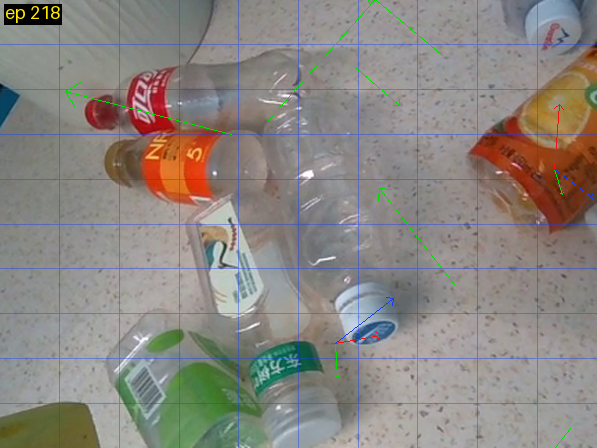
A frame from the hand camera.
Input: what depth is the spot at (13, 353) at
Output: 0.487 m
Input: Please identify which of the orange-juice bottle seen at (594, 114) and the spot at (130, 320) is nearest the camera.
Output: the orange-juice bottle seen at (594, 114)
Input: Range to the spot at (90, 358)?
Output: 0.434 m
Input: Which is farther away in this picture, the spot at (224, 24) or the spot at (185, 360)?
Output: the spot at (224, 24)
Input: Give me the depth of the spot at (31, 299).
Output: 0.508 m
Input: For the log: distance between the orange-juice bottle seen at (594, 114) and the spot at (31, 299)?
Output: 0.477 m
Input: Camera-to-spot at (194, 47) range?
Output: 0.553 m
